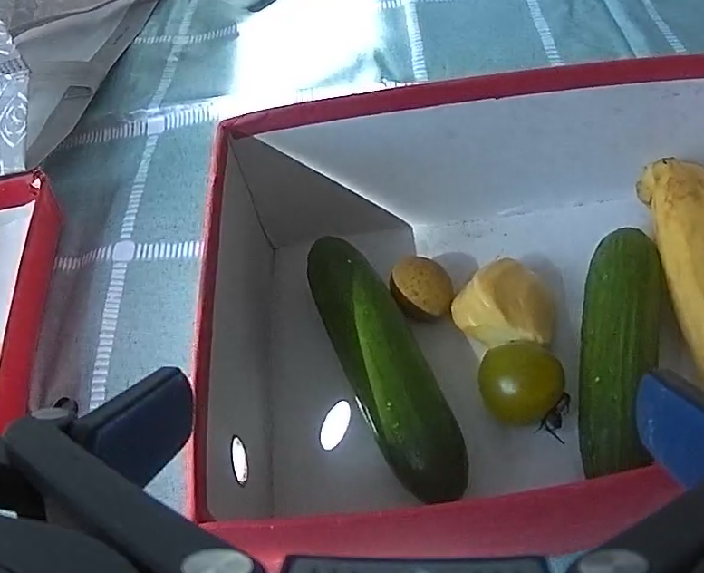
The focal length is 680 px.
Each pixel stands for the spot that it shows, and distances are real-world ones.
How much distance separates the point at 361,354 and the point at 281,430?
55mm

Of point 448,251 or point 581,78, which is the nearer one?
point 581,78

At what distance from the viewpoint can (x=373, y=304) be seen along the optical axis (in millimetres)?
289

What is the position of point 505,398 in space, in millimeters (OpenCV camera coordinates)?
(61, 46, 265)

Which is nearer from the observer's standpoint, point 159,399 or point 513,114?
point 159,399

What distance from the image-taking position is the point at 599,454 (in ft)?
0.805

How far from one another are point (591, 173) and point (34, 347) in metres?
0.309

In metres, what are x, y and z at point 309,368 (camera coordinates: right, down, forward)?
(-0.020, 0.038, 0.315)

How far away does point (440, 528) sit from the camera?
189 mm

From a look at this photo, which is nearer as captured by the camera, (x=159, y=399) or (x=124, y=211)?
(x=159, y=399)

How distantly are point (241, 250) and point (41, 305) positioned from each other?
0.468 ft

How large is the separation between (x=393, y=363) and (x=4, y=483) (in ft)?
0.647

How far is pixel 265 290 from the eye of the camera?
0.328m

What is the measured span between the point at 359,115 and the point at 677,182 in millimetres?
150

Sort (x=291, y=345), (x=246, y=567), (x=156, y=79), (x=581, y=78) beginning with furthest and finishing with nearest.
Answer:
(x=156, y=79)
(x=291, y=345)
(x=581, y=78)
(x=246, y=567)

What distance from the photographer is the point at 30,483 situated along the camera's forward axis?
3.41 inches

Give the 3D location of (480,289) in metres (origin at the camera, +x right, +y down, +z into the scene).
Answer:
(0.055, 0.002, 0.286)

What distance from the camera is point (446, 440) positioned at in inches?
10.02

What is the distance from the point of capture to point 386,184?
1.067 feet

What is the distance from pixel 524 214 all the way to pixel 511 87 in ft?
0.273

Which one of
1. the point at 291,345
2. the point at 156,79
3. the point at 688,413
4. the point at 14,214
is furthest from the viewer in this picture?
the point at 156,79

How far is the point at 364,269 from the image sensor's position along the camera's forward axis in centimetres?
30.2

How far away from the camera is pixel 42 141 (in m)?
0.394
